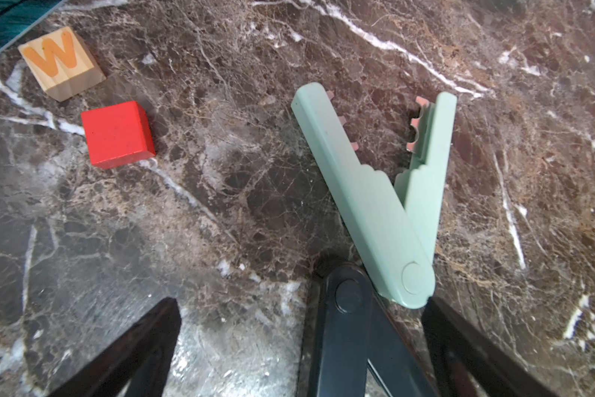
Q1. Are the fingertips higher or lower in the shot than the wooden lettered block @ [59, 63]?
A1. lower

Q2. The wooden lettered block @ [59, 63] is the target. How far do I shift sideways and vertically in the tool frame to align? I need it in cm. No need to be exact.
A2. left 14 cm, up 7 cm

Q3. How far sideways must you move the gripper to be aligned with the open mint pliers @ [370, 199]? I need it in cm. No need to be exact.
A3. right 4 cm

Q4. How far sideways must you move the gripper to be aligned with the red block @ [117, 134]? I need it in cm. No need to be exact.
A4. left 10 cm

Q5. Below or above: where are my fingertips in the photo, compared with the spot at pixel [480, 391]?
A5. above

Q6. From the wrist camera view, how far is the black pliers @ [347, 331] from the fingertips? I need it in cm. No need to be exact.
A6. 6 cm

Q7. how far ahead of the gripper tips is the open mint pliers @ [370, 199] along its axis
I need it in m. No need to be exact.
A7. 0.07 m

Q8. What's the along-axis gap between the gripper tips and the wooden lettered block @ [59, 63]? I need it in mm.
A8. 94 mm

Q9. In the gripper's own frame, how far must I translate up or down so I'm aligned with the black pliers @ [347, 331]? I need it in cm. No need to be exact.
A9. down 5 cm

